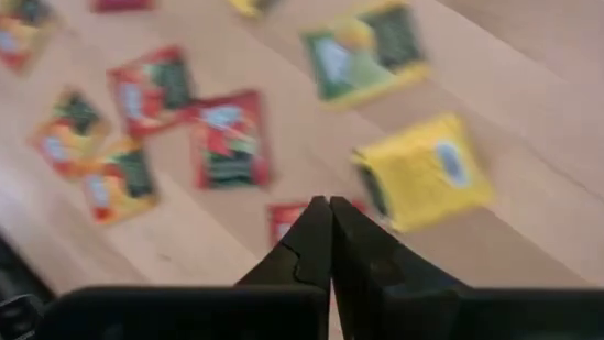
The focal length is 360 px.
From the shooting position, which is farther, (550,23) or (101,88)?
(101,88)

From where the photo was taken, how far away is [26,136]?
0.365 meters

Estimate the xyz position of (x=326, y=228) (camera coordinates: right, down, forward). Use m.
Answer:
(0.006, 0.014, 0.085)

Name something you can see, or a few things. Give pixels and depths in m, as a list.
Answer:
- yellow sachet [425, 175]: 0.249 m

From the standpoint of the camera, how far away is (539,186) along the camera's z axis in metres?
0.232

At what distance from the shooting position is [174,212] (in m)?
0.317

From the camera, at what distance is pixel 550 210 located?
0.757ft

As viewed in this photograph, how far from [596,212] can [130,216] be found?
357mm

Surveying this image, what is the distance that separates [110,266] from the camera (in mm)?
343

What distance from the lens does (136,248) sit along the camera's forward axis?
33.2 cm

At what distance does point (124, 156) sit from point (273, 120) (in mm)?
148

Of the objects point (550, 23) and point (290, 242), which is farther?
point (550, 23)

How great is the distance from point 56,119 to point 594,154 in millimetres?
445

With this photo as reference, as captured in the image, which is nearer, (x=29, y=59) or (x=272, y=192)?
(x=272, y=192)

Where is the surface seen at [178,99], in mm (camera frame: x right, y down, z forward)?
(-106, -61, 305)

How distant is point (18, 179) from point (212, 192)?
23.8 cm

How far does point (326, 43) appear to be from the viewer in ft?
0.858

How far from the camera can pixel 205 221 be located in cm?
30.8
